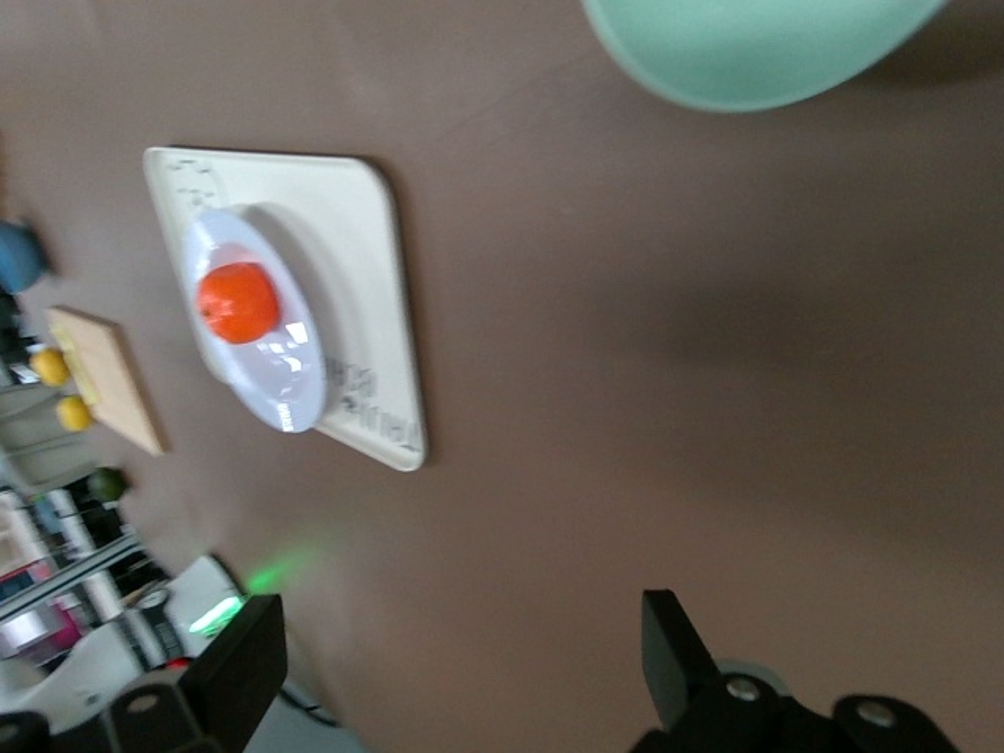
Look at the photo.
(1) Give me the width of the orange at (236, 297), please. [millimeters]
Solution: 68 mm
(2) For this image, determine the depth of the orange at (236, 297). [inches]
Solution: 21.2 in
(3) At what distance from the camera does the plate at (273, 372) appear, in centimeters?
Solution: 64.6 cm
